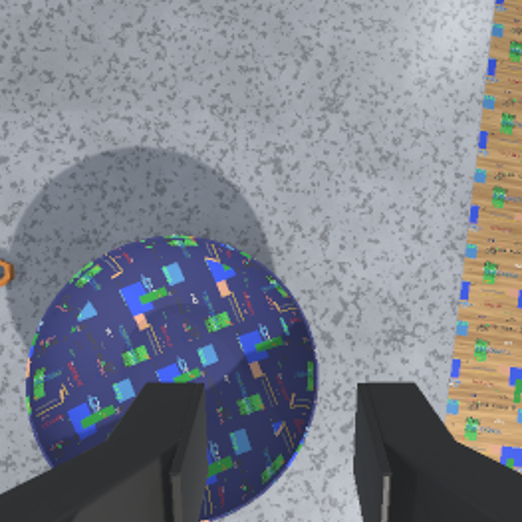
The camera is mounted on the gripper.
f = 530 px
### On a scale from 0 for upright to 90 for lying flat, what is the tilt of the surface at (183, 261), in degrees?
43

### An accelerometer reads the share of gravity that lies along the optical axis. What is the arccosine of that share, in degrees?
4

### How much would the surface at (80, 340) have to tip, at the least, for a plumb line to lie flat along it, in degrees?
49

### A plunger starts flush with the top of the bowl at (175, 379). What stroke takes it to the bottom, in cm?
5.0

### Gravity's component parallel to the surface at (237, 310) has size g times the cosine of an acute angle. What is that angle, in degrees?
61

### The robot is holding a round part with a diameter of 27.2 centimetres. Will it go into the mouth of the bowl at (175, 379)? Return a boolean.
false

